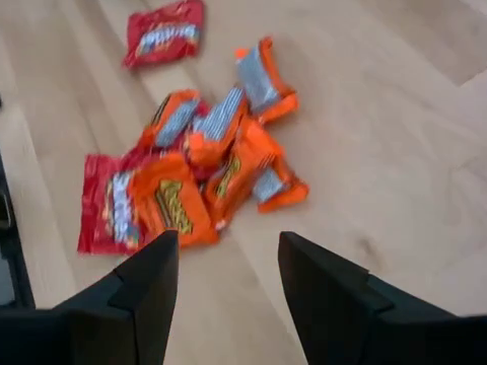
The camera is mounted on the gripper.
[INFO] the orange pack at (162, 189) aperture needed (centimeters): 5.1
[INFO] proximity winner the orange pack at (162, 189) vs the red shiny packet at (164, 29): orange pack
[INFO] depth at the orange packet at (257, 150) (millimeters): 233
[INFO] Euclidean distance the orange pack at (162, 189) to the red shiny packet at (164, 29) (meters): 0.167
